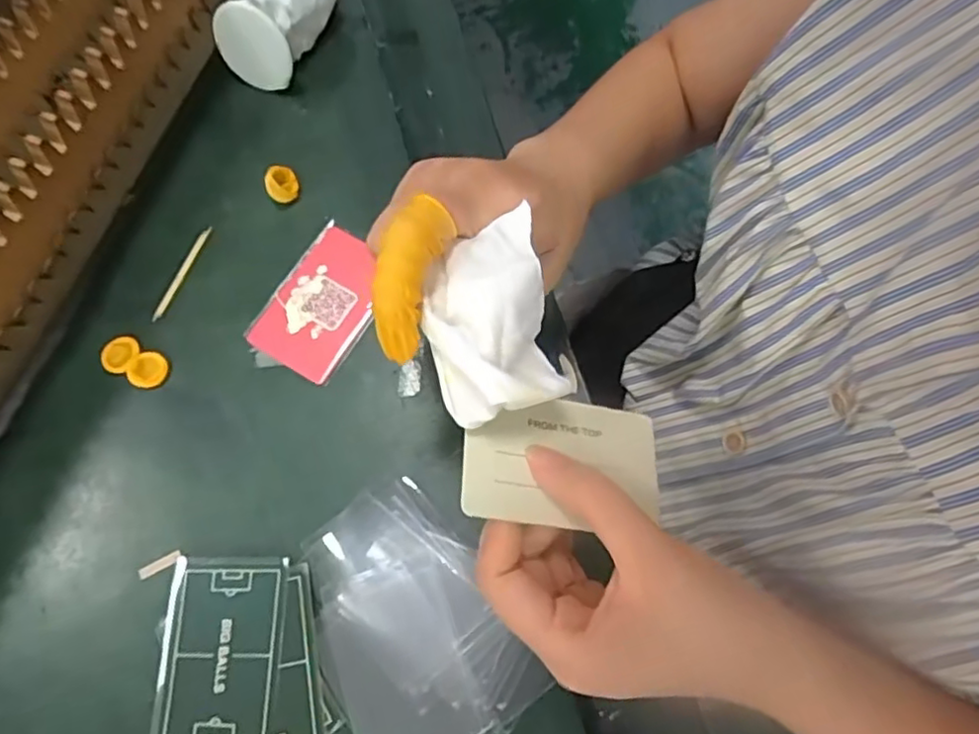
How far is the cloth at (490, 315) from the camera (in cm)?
24.3
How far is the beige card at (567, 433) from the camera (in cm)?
25.7
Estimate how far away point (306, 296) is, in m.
0.370
